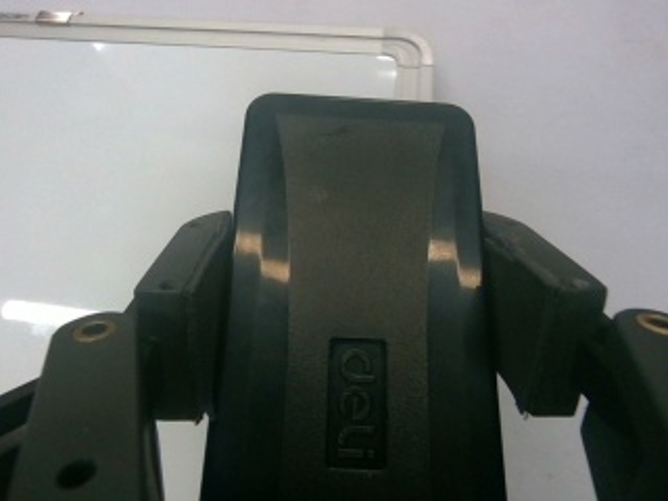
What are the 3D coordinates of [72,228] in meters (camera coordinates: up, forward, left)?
(0.009, 0.184, 0.109)

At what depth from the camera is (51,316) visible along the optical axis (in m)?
0.168

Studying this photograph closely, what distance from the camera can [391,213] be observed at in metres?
0.087

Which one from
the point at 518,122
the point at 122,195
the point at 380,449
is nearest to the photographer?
the point at 380,449

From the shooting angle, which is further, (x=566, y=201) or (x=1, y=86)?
(x=1, y=86)

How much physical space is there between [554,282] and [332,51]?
0.632 feet

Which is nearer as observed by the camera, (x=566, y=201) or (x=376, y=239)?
(x=376, y=239)

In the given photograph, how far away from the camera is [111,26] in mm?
239

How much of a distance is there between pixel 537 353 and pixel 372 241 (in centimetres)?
3.3

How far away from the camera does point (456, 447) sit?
72 millimetres

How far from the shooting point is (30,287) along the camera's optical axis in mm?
173

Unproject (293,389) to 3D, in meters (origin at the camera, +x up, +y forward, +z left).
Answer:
(-0.023, 0.074, 0.007)

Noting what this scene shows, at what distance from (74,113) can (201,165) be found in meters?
0.074

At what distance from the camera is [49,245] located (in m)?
0.181

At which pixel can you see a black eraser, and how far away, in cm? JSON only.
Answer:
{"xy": [355, 241], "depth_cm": 8.4}

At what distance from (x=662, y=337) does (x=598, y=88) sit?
201 millimetres

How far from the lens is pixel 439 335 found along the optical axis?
79 mm

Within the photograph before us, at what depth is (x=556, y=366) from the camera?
0.073 meters
